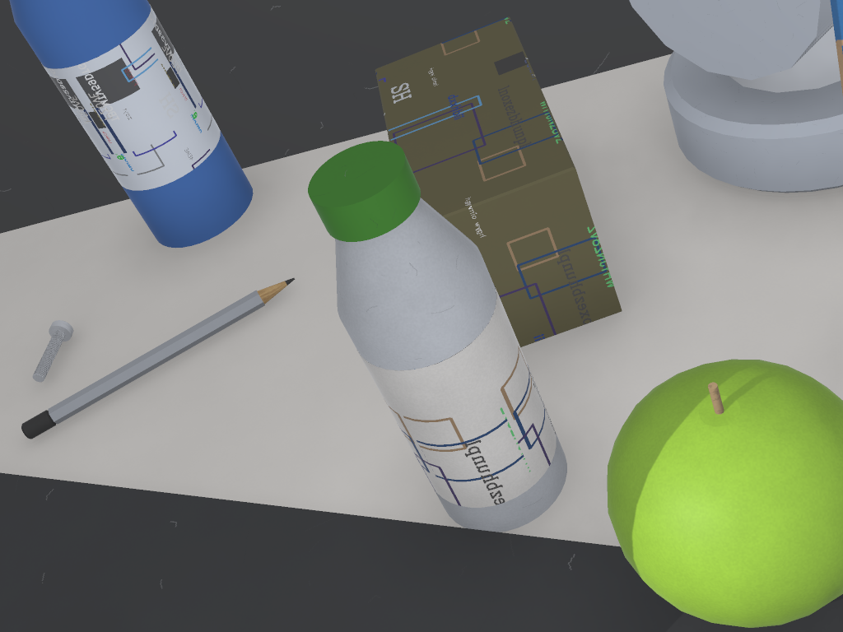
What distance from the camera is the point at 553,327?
45.4 cm

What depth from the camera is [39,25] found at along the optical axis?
52.1 centimetres

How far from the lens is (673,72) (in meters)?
0.500

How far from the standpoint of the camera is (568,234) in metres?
0.425

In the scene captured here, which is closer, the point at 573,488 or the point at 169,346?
the point at 573,488

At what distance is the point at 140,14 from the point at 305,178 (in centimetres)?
12.4

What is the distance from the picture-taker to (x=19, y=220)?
2.906 feet

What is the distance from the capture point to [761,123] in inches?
17.80

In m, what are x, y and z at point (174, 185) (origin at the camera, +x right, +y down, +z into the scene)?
(-0.127, -0.067, 0.580)

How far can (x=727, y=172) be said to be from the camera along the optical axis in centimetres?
47.7

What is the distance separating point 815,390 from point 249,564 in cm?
21.8

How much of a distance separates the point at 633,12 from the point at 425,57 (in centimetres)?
27.0

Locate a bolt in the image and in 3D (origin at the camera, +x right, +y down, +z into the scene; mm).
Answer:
(58,336), at (-184, 10, 572)

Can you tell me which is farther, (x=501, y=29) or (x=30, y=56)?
(x=30, y=56)

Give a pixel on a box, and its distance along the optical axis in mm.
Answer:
(500, 175), 419 mm

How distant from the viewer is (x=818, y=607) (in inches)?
12.07

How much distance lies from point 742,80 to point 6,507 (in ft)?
1.201

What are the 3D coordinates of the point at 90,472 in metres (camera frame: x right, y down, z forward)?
(-0.146, 0.069, 0.497)

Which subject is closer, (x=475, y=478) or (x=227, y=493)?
(x=475, y=478)
